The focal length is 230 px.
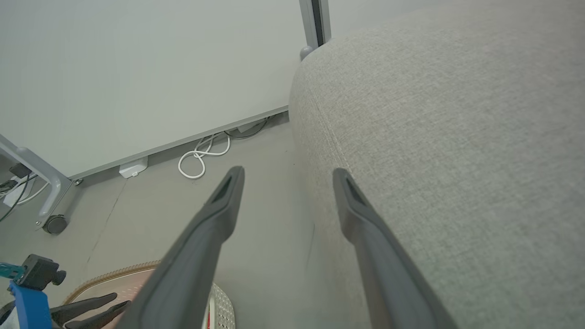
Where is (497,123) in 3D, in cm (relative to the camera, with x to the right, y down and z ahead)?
(13.2, -2.5, 13.5)

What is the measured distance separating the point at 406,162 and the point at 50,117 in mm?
924

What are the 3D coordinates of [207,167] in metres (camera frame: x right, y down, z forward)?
(-0.280, 0.013, 0.757)

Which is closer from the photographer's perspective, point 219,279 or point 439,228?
point 439,228

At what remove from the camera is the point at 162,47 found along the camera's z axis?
1.840 ft

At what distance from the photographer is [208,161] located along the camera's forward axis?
2.535 feet

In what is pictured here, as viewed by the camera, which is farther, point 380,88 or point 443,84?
point 380,88

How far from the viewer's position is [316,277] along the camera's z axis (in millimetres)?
448

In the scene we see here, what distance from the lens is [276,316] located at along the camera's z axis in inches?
16.45

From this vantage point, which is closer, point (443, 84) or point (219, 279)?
point (443, 84)

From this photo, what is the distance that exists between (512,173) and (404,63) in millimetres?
142

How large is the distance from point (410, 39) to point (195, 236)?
0.286 meters

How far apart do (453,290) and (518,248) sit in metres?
0.035

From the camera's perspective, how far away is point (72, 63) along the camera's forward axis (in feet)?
1.779

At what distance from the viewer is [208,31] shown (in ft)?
1.819

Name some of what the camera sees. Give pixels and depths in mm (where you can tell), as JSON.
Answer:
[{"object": "caster", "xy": [55, 224], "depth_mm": 697}, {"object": "coiled white cable", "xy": [198, 160]}]

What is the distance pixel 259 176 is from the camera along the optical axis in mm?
671

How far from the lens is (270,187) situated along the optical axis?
63.4 centimetres
